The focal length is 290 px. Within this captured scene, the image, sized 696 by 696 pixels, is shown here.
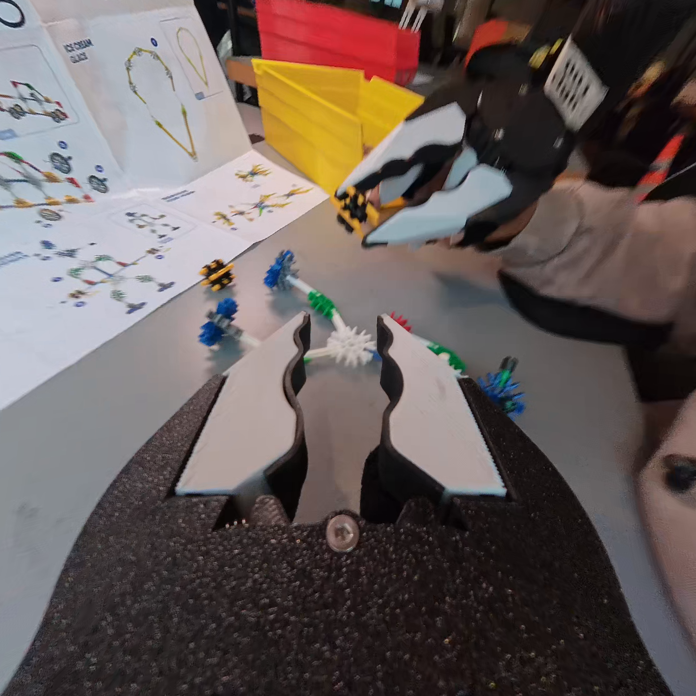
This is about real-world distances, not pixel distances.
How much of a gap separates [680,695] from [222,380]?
0.25 m

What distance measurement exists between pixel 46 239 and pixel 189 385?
21.5 centimetres

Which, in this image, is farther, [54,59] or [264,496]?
[54,59]

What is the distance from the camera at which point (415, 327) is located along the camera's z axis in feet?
0.89

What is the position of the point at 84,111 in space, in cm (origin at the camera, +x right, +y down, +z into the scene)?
(-24.9, -22.4, 27.6)

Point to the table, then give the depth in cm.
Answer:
(414,286), 31.1 cm

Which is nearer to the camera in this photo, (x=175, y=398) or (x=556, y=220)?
(x=175, y=398)

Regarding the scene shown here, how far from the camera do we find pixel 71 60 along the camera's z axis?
259 millimetres

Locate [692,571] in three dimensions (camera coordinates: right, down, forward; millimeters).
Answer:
(183, 119, 155)

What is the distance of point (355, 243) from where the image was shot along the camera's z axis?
0.35m

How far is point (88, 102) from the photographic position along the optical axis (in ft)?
0.92

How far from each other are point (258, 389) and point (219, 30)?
3707mm

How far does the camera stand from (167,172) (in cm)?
35.1

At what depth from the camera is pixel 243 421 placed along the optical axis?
0.258ft

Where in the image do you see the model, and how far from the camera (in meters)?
[350, 344], 0.234 meters

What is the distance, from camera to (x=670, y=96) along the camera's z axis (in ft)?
6.85

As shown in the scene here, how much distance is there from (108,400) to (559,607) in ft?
0.74

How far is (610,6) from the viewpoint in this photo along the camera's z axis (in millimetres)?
142

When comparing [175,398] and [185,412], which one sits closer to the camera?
[185,412]
